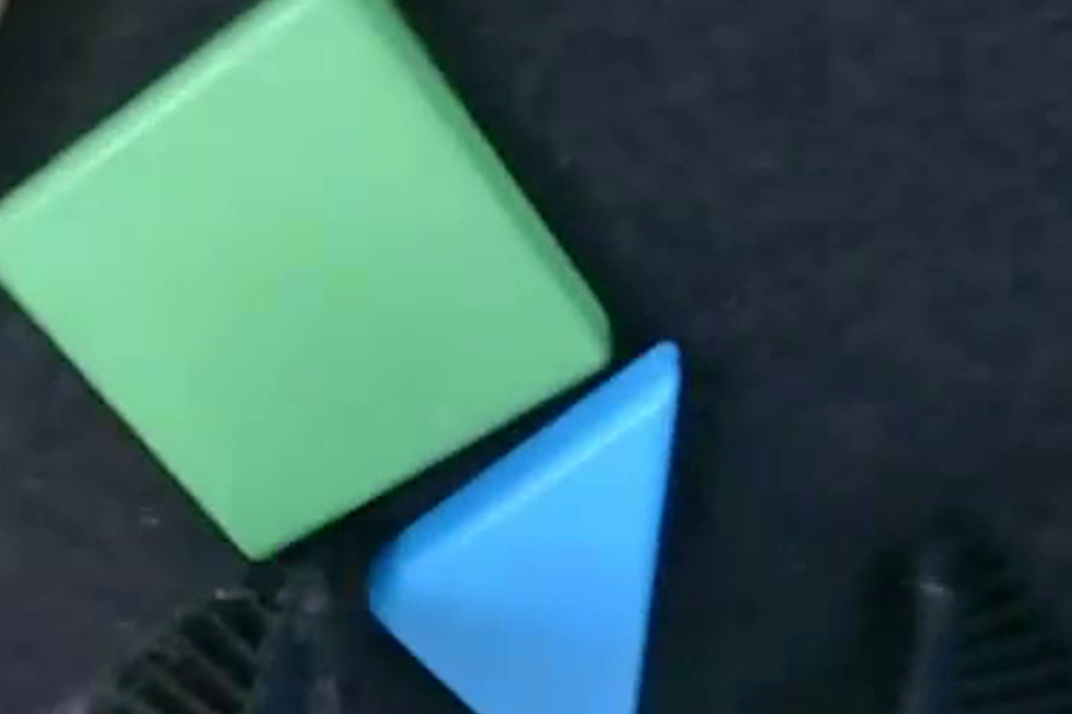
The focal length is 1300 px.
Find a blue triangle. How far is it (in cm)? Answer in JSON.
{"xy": [546, 580], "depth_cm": 12.2}
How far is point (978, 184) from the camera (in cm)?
10.8
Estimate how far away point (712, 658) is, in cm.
13.2
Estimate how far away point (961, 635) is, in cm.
10.7
